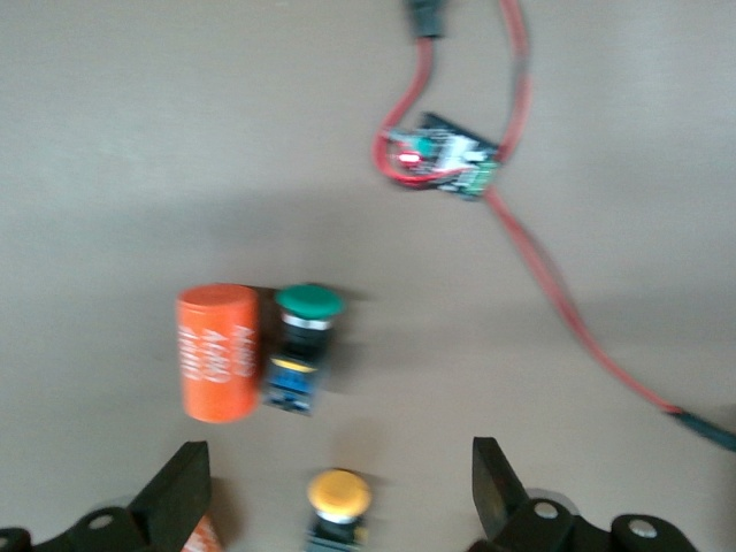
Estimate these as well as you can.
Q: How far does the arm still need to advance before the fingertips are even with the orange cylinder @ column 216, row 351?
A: It's 11.0 cm.
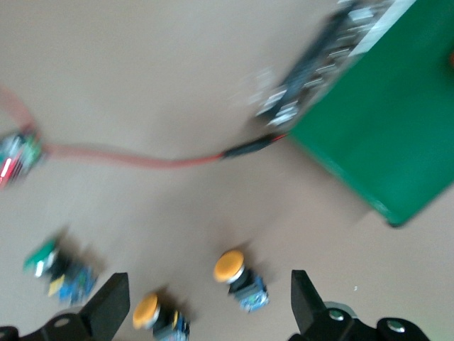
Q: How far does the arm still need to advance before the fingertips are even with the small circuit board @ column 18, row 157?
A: It's 12.7 cm.
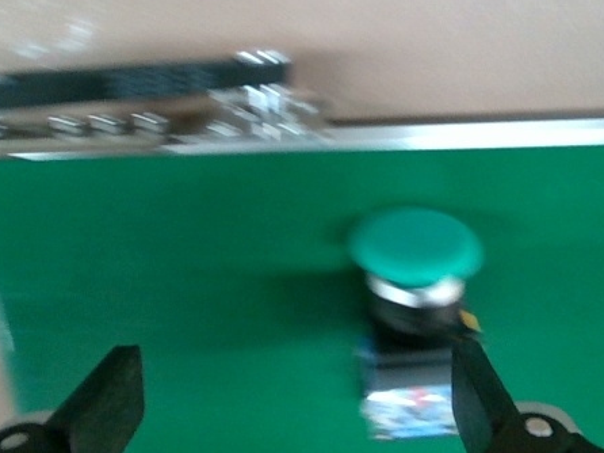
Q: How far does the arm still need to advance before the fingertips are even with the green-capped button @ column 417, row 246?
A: It's 2.0 cm.
